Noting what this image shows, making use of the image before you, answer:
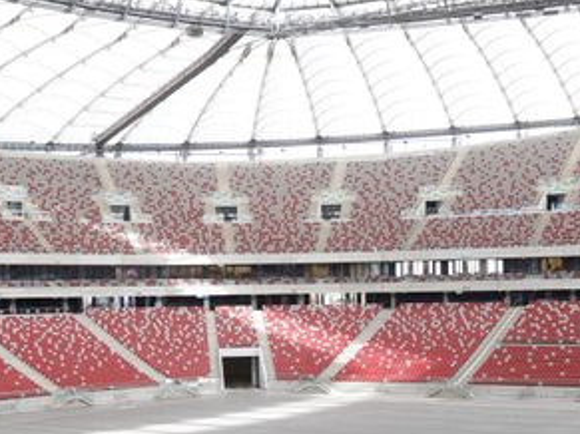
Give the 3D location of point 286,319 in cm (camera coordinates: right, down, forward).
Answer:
(-24, 759, 7387)

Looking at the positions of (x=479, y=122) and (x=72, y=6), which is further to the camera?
(x=479, y=122)

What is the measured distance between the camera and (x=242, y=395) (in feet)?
212

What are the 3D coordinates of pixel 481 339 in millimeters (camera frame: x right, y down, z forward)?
(12693, 8103, 65348)

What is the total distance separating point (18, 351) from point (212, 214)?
73.5 feet

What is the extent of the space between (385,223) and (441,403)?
2185 cm

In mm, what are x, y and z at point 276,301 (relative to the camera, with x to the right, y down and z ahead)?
(-1006, 6591, 77681)

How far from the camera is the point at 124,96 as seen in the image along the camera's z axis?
7429 cm

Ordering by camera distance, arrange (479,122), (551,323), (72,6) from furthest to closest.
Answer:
1. (479,122)
2. (551,323)
3. (72,6)

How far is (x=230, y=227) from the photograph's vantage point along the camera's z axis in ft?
261

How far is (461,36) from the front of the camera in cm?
6603

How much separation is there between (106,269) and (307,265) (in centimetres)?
1502

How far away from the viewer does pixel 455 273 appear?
7273 cm

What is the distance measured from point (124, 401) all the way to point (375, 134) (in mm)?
31353

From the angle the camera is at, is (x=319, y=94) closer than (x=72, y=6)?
No

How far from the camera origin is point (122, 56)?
2639 inches

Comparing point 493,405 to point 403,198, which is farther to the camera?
point 403,198

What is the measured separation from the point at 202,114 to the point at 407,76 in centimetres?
1795

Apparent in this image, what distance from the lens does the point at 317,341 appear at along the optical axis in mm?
70878

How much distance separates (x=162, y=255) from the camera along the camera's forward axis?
245 feet

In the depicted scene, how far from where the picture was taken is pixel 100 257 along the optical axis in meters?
72.7

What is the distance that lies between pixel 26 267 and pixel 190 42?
62.9 ft

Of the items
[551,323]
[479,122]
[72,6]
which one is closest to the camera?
[72,6]
